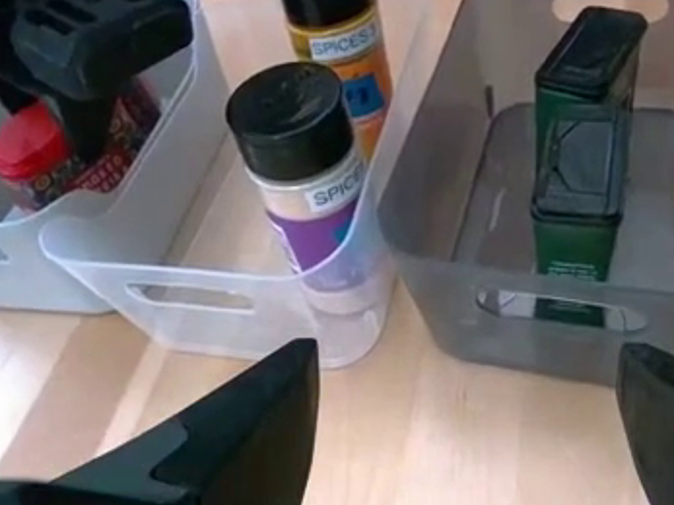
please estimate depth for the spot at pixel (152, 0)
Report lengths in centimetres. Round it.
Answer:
roughly 24 cm
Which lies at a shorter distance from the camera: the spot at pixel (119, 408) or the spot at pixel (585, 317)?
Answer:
the spot at pixel (585, 317)
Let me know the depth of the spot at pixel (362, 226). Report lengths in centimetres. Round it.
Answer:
roughly 25 cm
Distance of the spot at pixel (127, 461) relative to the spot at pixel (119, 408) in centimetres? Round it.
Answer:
roughly 26 cm
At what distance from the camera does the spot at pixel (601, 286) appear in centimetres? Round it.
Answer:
roughly 19 cm
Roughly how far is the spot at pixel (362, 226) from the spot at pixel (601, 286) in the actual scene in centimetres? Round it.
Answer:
roughly 9 cm
